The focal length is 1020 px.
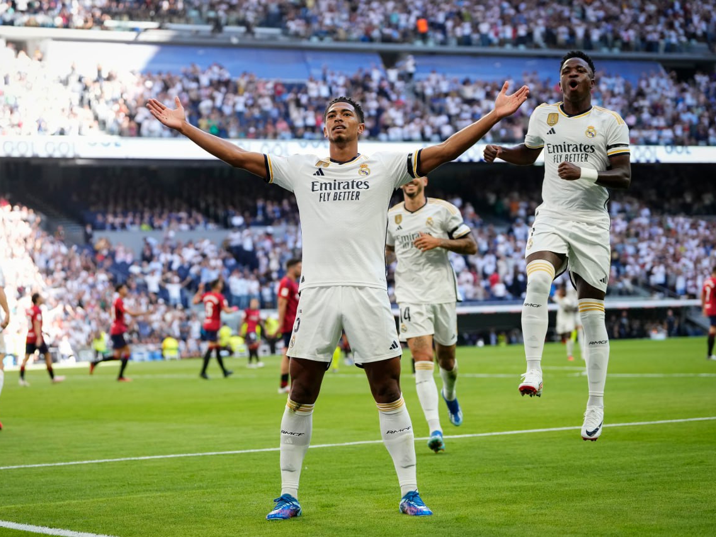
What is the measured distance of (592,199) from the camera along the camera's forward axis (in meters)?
8.69

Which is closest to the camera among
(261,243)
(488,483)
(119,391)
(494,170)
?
(488,483)

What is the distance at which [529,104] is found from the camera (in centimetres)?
4620

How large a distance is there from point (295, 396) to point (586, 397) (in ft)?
34.4

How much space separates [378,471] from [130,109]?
108ft

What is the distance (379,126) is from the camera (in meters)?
42.9

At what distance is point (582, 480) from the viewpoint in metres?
7.88

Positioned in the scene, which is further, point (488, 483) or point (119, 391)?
point (119, 391)

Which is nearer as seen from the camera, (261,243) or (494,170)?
(261,243)

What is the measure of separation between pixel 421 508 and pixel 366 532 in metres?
0.62

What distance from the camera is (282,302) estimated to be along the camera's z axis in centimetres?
2003

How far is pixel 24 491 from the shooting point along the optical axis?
26.8ft

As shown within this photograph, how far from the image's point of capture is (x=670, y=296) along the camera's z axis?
141ft

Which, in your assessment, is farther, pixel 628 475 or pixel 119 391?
pixel 119 391

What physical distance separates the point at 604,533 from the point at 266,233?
35.7 m

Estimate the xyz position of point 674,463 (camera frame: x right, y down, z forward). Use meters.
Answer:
(2.65, 1.64, 8.60)

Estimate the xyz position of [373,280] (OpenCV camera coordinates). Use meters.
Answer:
(0.10, 0.08, 6.72)

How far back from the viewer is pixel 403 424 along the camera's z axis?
6778mm

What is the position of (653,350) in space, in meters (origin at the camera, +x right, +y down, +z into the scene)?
(9.17, 2.54, 31.79)

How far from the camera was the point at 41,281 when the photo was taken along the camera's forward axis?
115 feet

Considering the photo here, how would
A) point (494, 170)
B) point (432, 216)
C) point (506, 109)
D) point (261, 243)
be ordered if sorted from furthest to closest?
point (494, 170) > point (261, 243) > point (432, 216) > point (506, 109)

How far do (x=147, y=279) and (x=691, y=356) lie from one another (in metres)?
19.4

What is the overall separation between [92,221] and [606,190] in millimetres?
33299
